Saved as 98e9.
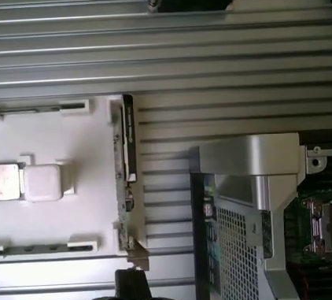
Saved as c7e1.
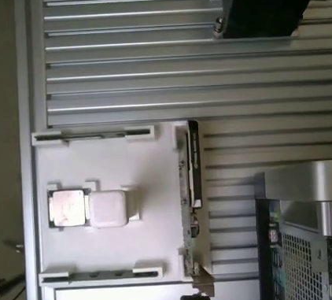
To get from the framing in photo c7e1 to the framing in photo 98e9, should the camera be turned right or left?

right

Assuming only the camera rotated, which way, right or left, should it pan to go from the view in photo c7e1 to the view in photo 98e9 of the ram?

right

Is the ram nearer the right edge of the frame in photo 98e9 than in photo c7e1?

no

